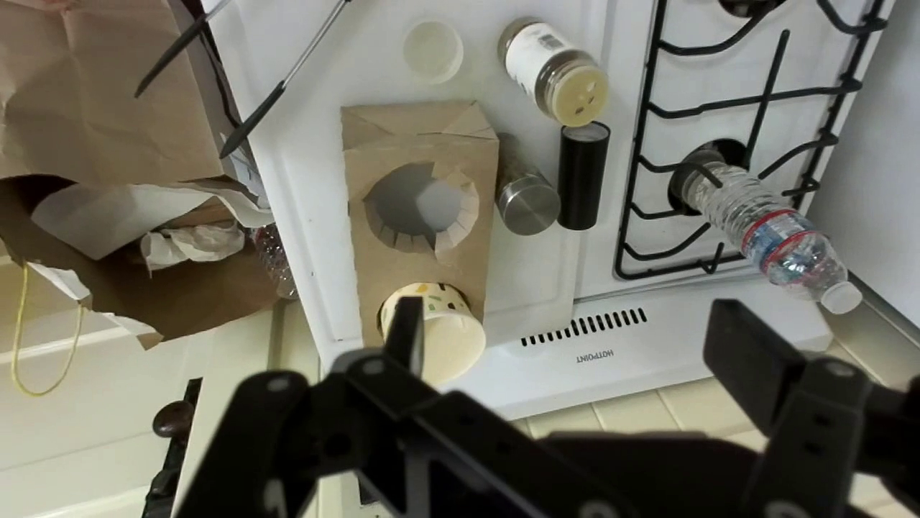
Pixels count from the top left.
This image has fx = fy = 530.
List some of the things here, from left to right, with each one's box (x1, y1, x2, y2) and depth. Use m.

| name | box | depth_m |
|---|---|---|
| brown paper bag | [0, 0, 277, 347] | 0.523 |
| crumpled white paper | [32, 181, 274, 260] | 0.628 |
| metal tongs | [135, 0, 351, 159] | 0.381 |
| crumpled white paper | [141, 224, 246, 271] | 0.645 |
| white gas stove | [211, 0, 893, 418] | 0.661 |
| clear plastic water bottle | [250, 224, 298, 300] | 0.718 |
| cardboard box with holes | [341, 101, 499, 383] | 0.459 |
| patterned paper cup | [380, 283, 486, 385] | 0.432 |
| round translucent plastic lid | [403, 20, 464, 85] | 0.391 |
| glass spice jar | [495, 132, 561, 236] | 0.384 |
| glass spice jar | [497, 17, 609, 127] | 0.322 |
| black cylindrical container | [558, 122, 610, 231] | 0.437 |
| clear plastic water bottle | [681, 162, 862, 314] | 0.491 |

